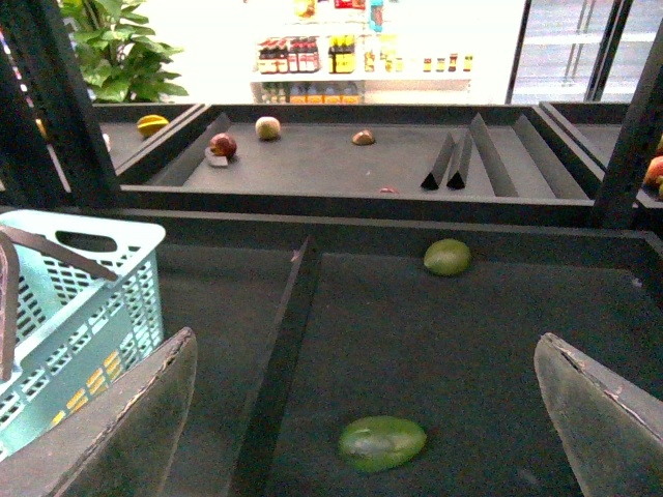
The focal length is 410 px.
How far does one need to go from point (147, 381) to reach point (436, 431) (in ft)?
1.646

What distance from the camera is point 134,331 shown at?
0.533 metres

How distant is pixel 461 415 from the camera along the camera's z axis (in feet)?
1.725

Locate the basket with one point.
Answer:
[62, 300]

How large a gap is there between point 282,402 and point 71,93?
725 millimetres

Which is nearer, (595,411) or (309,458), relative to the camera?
(595,411)

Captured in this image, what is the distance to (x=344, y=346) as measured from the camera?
2.120ft

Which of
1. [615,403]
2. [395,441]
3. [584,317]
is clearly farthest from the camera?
[584,317]

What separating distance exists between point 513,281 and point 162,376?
2.522 ft

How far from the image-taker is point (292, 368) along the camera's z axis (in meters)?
0.603

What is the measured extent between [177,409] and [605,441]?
0.280ft

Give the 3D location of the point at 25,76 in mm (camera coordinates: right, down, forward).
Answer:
(-572, -331, 763)

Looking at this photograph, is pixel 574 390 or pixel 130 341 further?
pixel 130 341

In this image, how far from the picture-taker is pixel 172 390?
3.34 inches

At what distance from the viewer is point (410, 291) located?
2.436 feet

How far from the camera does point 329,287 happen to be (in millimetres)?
765

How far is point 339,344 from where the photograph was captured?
651 millimetres

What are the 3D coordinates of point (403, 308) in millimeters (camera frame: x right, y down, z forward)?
(123, 94, 708)
